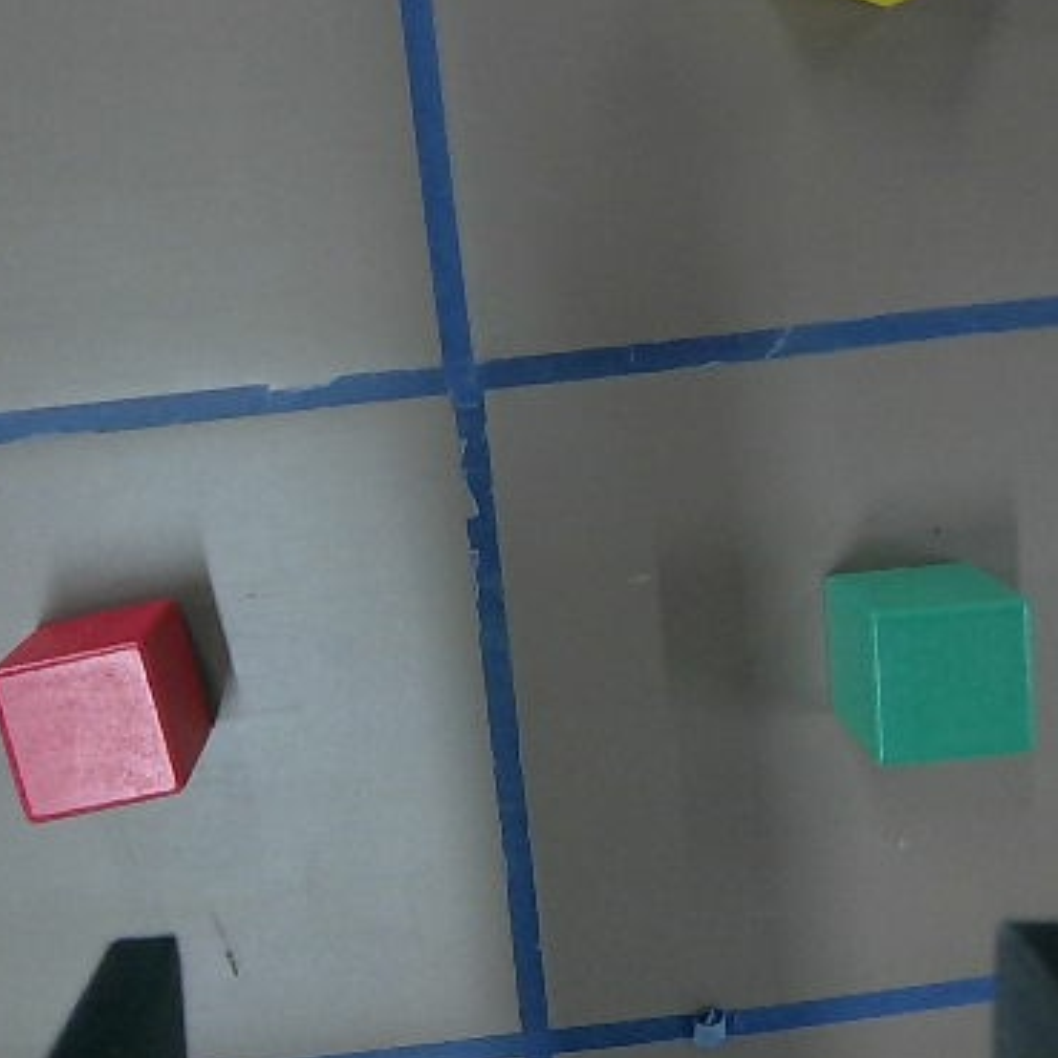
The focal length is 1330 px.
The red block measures 0.062 meters across.
